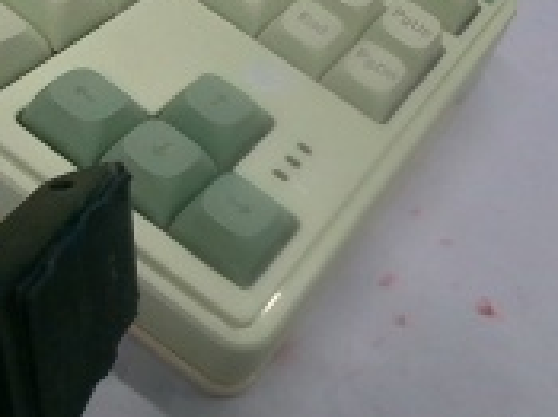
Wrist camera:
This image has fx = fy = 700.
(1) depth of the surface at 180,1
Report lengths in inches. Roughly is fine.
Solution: 7in
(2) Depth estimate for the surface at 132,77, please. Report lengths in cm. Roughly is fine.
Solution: 15cm
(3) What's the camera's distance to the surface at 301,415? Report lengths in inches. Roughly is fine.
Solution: 6in
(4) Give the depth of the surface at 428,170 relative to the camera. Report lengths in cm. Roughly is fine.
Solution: 20cm
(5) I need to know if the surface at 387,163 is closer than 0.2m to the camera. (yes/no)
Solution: yes
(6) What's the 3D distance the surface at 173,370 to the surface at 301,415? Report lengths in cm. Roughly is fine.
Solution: 3cm
